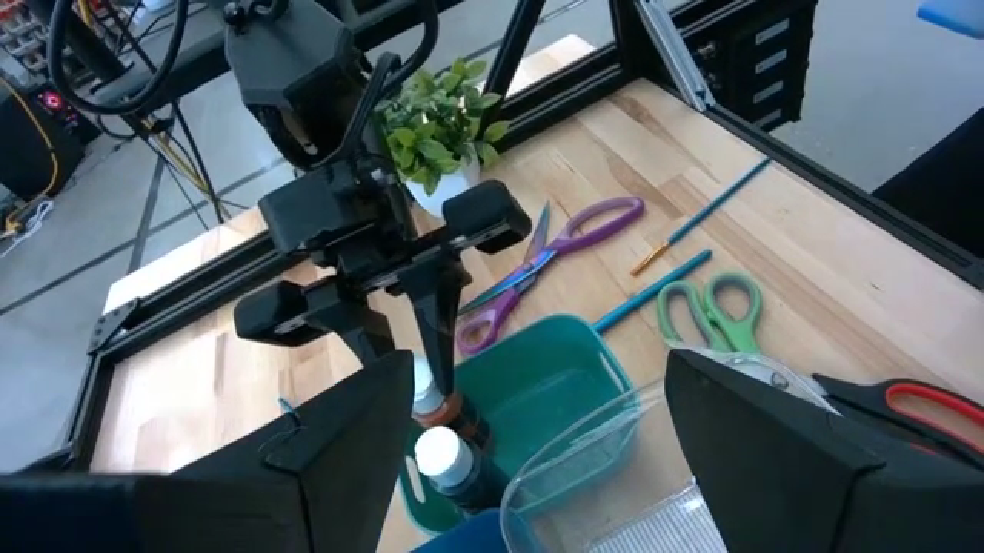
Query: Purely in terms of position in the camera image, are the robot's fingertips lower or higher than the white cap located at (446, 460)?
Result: higher
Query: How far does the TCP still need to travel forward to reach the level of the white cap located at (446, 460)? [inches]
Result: 4.6 in
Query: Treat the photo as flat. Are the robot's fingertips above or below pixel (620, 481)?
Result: above
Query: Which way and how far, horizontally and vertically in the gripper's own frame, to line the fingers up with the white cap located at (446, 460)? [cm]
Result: left 3.7 cm, then down 12.3 cm
